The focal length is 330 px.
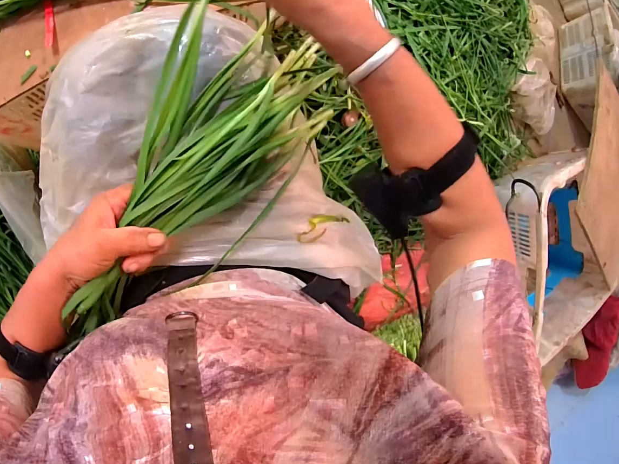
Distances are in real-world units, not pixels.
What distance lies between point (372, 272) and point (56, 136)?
0.477 meters

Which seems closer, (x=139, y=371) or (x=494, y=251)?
(x=139, y=371)

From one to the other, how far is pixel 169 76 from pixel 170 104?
0.026 meters

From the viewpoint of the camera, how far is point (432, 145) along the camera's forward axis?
0.222 m

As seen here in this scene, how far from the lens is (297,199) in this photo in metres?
0.361

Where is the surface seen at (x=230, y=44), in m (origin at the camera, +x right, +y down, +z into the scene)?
(-0.072, -0.190, 0.290)

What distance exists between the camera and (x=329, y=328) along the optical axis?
216 mm

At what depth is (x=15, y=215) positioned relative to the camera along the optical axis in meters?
0.382

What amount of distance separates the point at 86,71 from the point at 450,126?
0.330 m

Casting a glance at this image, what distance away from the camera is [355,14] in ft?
0.640

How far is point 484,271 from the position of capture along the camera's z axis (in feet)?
0.681

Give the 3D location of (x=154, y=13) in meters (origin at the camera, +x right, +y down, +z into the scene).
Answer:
(-0.152, -0.236, 0.269)

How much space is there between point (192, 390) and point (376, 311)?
2.573ft

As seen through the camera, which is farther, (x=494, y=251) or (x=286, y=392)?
(x=494, y=251)

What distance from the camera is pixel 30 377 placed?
214mm

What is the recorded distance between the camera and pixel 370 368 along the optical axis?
0.181 m

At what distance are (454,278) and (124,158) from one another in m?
0.310

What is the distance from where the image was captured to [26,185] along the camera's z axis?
1.360 feet

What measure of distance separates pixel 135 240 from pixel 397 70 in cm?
24.2

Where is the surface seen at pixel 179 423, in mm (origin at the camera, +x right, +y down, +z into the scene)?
(-65, 109, 152)
